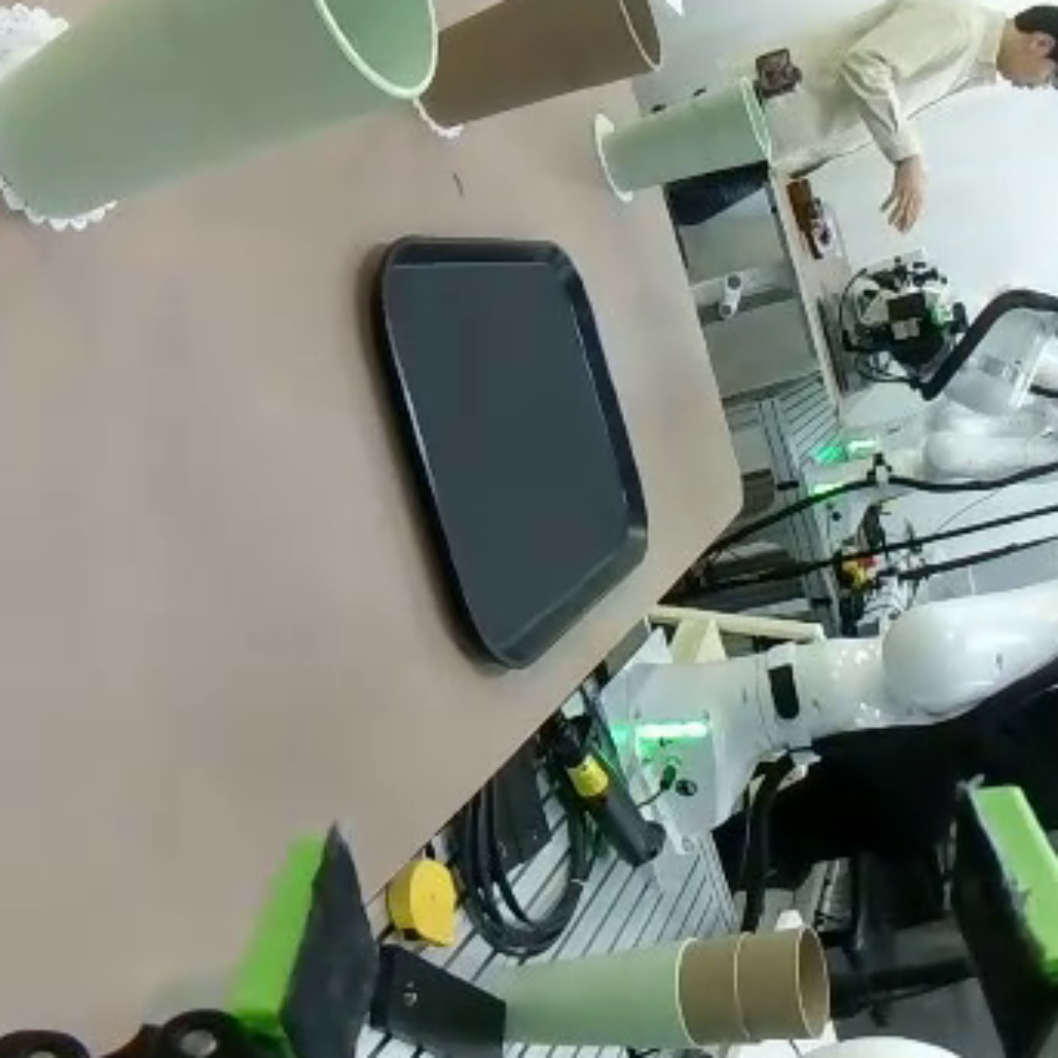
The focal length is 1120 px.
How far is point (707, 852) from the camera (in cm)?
124.3
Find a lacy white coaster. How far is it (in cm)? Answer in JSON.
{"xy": [7, 32], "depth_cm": 35.8}
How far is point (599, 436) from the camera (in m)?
0.961
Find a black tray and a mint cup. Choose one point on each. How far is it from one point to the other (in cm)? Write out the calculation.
Black tray: pixel (513, 430), depth ≈ 78.7 cm
Mint cup: pixel (288, 23), depth ≈ 30.2 cm
Difference in the image plane ≈ 11.7 cm
Depth difference = 78.7 − 30.2 = 48.5 cm
Distance = √(difference in the image plane² + depth difference²) = √(11.7² + 48.5²) = 49.9 cm
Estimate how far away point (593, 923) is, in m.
0.984
